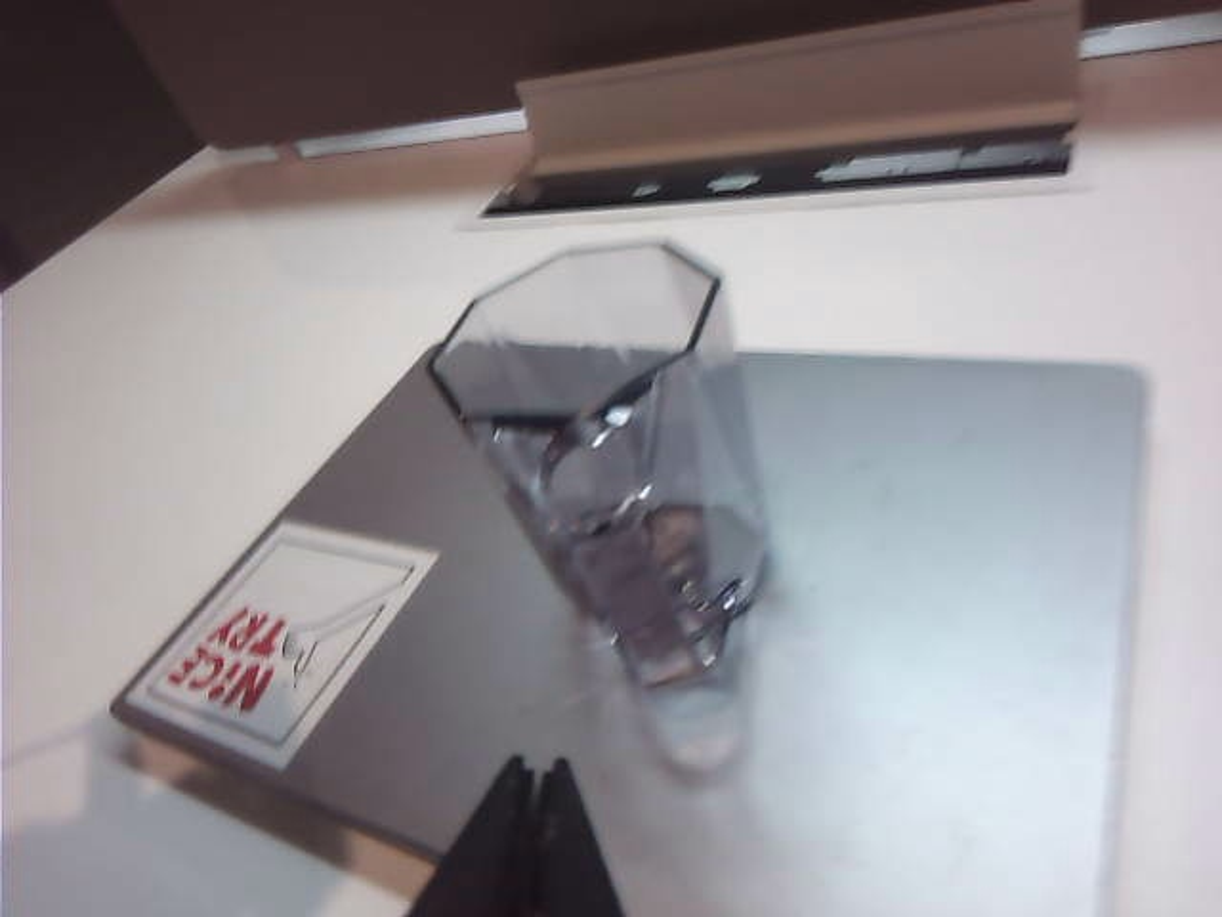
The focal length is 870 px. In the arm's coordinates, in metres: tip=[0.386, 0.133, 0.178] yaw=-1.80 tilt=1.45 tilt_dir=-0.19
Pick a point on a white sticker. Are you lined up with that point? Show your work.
White sticker: at (256, 669)
Spot straight below the gripper: below the picture
Offset right in the picture ~ -0.168 m
Offset up in the picture ~ 0.143 m
Picture right, in the arm's axes = (cos(yaw), sin(yaw)) = (cos(-1.80), sin(-1.80)) = (-0.227, -0.974)
Picture up, in the arm's axes = (-sin(yaw), cos(yaw)) = (0.974, -0.227)
Move = offset right * picture right + offset up * picture up = -0.168 * (-0.227, -0.974) + 0.143 * (0.974, -0.227) = (0.177, 0.131) m
Target = tip + move = (0.386, 0.133) + (0.177, 0.131) = (0.563, 0.264) m
Length of the move = sqrt(0.177**2 + 0.131**2) = 0.220 m
Lined up (within 0.02 m)? 0.220 >= 0.02, so no
